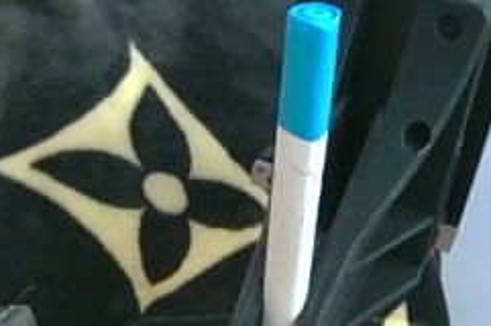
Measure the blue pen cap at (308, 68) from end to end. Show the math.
Actual size ≈ 3.1 cm
Opposite edges: (302, 137), (315, 3)
Size in pixels = sqrt((315 - 302)^2 + (137 - 3)^2) = 135 px
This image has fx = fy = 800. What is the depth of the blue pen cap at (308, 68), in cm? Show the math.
Distance = focal length * actual size / size in pixels = 800 * 3.1 / 135 = 18.4 cm
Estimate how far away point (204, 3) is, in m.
0.44
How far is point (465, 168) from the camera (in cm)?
27.4
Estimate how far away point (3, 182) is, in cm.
38.2
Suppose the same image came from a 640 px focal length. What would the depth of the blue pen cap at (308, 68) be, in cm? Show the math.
Distance = focal length * actual size / size in pixels = 640 * 3.1 / 135 = 14.7 cm
